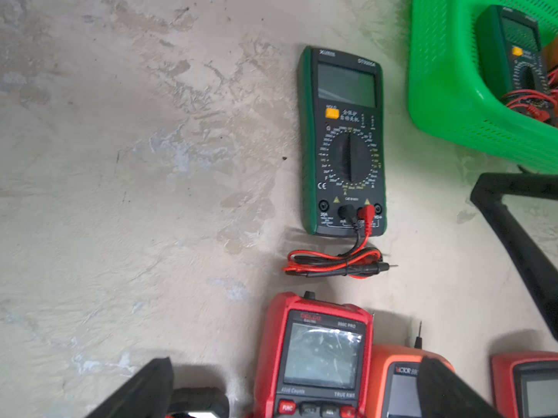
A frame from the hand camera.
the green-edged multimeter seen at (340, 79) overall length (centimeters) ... 17
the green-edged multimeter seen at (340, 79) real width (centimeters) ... 8
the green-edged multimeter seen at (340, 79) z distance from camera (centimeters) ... 25
